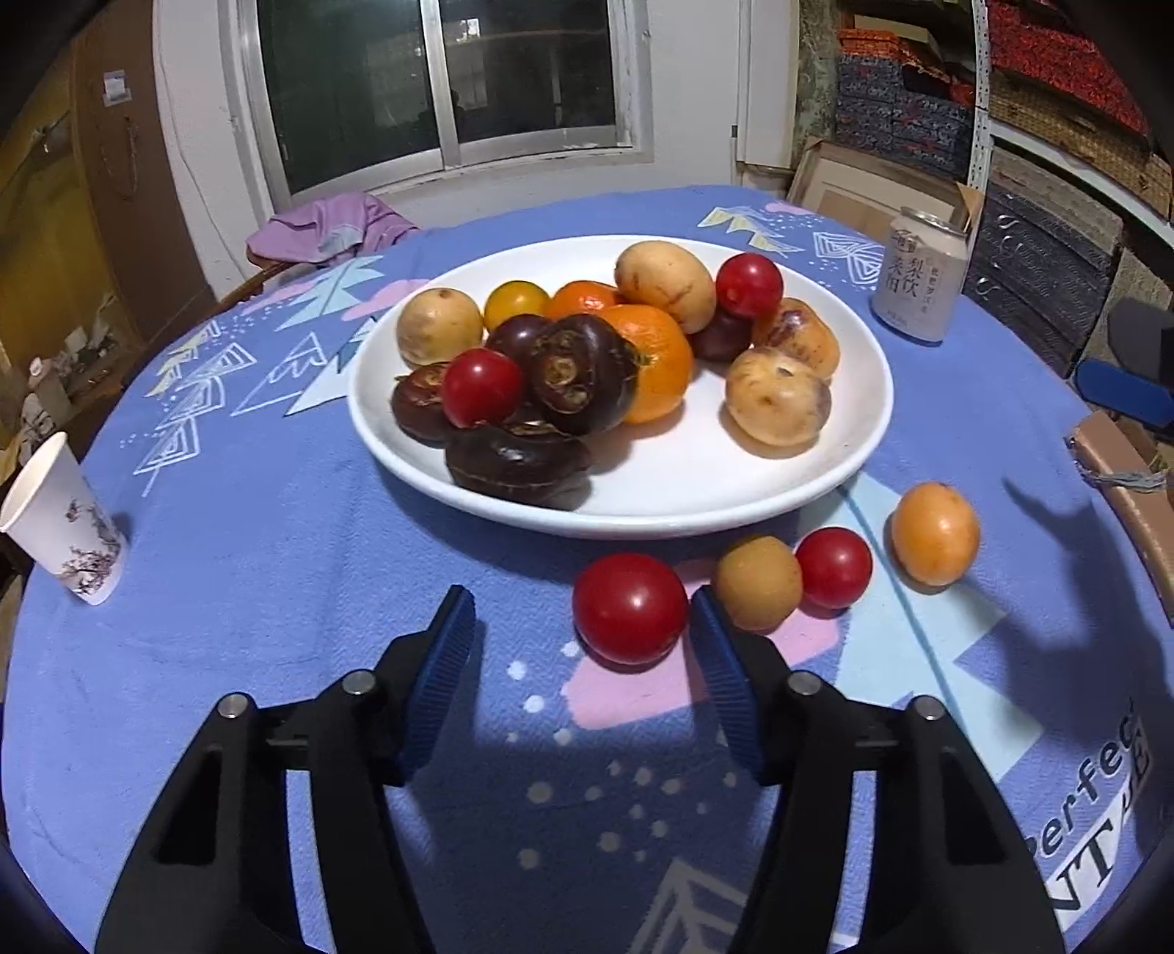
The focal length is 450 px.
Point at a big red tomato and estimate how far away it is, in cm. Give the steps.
Position in the image: (629, 607)
Edges: (572, 611), (688, 611)
Size in pixels = 688 − 572 = 116 px
True size ≈ 3.1 cm
Distance = focal length × true size / size in pixels = 450 × 3.1 / 116 = 12.0 cm
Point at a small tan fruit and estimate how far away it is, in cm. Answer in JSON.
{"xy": [758, 582], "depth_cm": 11.8}
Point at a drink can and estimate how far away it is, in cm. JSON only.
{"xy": [919, 276], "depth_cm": 21.5}
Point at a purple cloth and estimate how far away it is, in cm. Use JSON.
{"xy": [323, 228], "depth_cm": 75.8}
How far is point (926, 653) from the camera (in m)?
0.114
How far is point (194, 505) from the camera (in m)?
0.185
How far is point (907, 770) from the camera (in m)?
0.050
